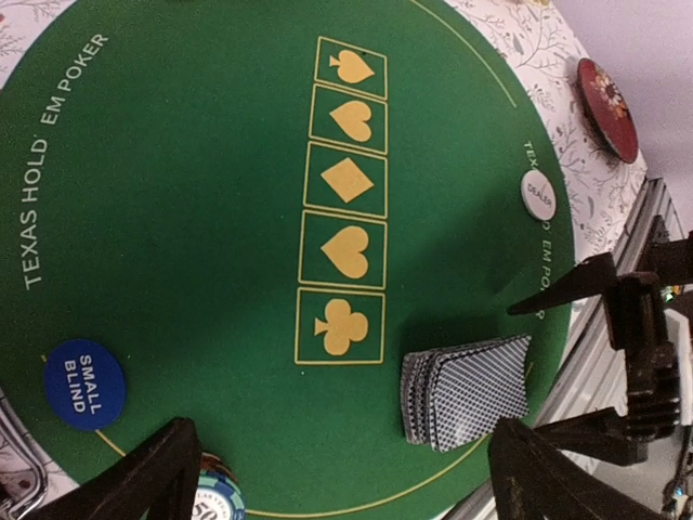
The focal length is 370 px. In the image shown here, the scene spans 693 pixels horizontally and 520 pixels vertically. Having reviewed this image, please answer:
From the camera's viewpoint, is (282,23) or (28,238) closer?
(28,238)

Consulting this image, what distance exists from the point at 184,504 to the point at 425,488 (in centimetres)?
19.5

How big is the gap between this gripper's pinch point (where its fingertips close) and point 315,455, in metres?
0.12

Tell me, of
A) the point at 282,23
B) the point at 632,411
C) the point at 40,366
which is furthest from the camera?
the point at 282,23

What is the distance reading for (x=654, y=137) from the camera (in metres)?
0.45

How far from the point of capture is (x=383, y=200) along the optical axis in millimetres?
235

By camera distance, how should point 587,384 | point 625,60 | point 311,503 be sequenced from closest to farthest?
1. point 311,503
2. point 587,384
3. point 625,60

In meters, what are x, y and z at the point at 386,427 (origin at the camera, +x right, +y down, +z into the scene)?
(0.027, 0.108, 0.213)

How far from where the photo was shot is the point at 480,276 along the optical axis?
10.17 inches

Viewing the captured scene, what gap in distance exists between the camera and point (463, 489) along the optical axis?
22.9 cm

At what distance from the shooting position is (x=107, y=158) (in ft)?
0.57

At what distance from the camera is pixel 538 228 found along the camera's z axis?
29.5 cm

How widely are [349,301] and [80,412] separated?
6.52 inches

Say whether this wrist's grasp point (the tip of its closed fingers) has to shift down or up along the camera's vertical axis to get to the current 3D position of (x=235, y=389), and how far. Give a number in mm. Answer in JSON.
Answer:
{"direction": "down", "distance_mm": 20}

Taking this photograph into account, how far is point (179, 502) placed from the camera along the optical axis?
0.08m

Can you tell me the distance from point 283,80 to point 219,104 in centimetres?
4.6

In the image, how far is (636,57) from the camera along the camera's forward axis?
38.8 cm

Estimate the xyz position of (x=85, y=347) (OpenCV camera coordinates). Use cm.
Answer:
(-13.3, 4.7, 15.3)

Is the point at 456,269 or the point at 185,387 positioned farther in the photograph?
the point at 456,269

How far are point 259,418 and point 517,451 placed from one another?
0.15 m

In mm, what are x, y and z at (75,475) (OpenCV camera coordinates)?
(-147, 120, 140)

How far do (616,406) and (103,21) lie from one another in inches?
23.76

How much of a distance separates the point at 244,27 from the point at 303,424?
0.26 metres

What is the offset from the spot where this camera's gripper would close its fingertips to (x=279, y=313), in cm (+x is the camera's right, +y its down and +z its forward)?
(-3.5, -2.0, 10.6)

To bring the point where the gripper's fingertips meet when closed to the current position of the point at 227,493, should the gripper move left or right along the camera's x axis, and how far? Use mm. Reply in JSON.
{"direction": "left", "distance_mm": 53}

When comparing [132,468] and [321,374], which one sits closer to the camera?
[132,468]

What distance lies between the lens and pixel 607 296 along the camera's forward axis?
0.21 metres
